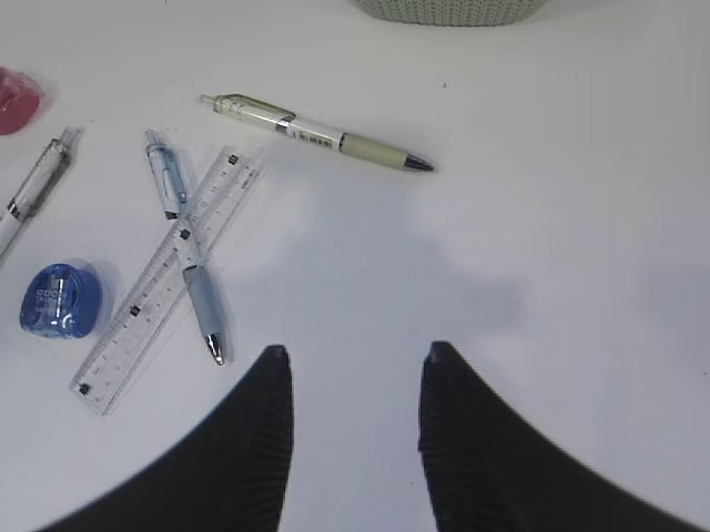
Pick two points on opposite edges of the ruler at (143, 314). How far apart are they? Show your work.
True span ≈ 16.2 cm
Opposite edges: (87, 402), (247, 157)
Span in pixels = √((247 − 87)² + (402 − 157)²) = 293 px
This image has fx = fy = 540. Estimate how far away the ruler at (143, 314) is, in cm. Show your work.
Depth = focal length × true span ÷ span in pixels = 540 × 16.2 ÷ 293 = 29.9 cm
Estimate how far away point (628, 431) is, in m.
0.258
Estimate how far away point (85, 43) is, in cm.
36.5
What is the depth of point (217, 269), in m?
0.307
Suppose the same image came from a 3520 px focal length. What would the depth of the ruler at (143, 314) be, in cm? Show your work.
Depth = focal length × true span ÷ span in pixels = 3520 × 16.2 ÷ 293 = 194.6 cm
